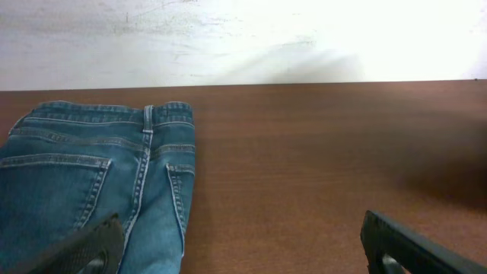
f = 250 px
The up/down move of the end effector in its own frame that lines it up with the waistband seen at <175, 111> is 62mm down.
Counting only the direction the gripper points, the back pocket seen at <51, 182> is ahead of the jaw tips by 161mm.
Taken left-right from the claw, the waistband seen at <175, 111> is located 109mm to the left.
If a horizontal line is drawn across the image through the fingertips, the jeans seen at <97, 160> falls above it.
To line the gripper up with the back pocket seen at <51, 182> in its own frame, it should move 224mm to the left and 99mm down.
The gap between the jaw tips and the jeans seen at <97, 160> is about 276mm.
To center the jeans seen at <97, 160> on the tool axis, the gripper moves 182mm to the left and 86mm down.
